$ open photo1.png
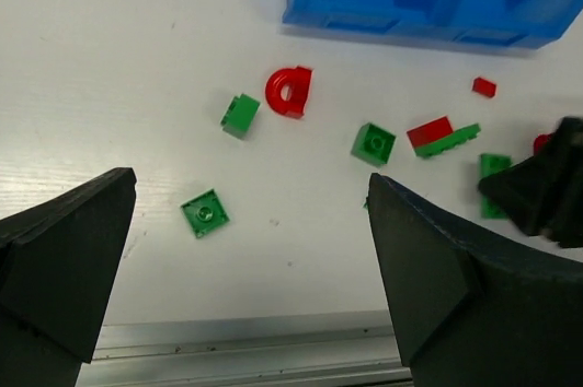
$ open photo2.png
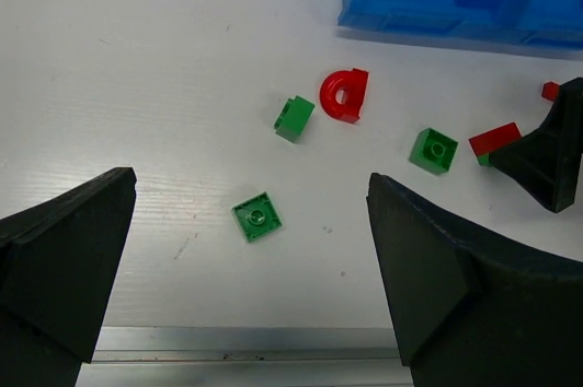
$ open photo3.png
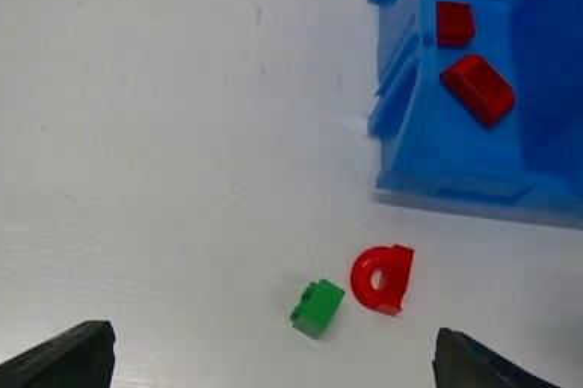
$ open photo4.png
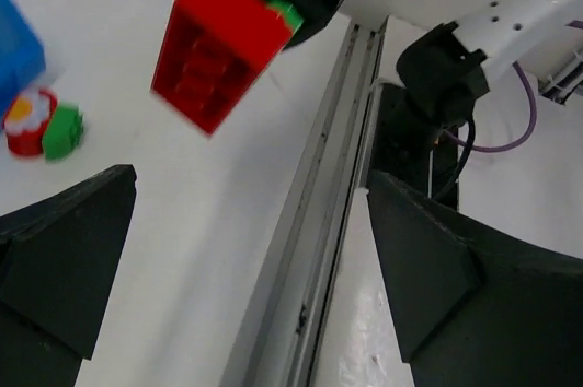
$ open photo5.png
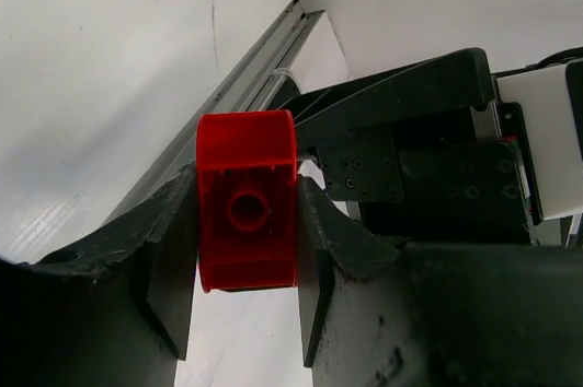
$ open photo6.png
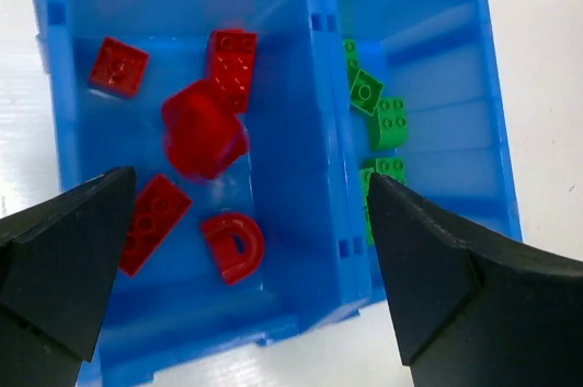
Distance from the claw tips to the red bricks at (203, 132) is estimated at 13 cm.
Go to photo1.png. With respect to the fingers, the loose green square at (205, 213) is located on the left.
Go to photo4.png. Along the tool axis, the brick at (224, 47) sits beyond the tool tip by 2 cm.
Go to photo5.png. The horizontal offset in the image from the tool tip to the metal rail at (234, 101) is 4 cm left.
